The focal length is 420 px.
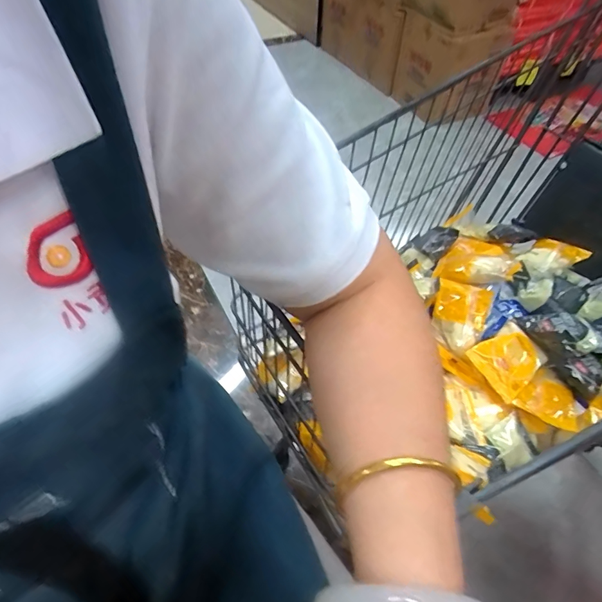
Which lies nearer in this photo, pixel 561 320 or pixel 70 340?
pixel 70 340

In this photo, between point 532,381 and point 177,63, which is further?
point 532,381

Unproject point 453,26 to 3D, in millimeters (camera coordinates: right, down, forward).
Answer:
(464, -833, 1282)

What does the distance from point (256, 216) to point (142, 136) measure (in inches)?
2.56

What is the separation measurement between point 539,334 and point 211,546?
1.471 ft

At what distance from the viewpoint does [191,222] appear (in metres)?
0.221

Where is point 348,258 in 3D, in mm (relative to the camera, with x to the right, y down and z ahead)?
(26, -23, 231)

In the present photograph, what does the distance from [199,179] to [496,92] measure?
7.262 ft

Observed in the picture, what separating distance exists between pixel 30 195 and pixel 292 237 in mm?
116

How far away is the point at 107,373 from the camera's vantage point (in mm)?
215

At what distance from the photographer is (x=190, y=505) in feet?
1.241

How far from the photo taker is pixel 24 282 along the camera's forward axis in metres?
0.173

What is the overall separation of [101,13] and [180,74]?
32mm

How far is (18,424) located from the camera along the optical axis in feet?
0.616

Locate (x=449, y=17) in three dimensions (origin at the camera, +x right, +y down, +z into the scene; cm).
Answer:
(44.1, -84.5, 125.5)

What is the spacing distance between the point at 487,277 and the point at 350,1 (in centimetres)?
149.6

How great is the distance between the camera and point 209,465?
15.70 inches

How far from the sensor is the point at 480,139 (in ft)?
6.913

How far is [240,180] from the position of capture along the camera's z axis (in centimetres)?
20.3

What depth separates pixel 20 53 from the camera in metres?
0.140

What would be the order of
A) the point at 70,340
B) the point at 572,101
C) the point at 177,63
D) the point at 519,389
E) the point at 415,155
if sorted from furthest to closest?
the point at 415,155 > the point at 572,101 > the point at 519,389 > the point at 70,340 > the point at 177,63

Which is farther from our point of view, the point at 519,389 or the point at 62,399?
the point at 519,389

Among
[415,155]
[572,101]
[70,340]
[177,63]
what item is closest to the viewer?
[177,63]
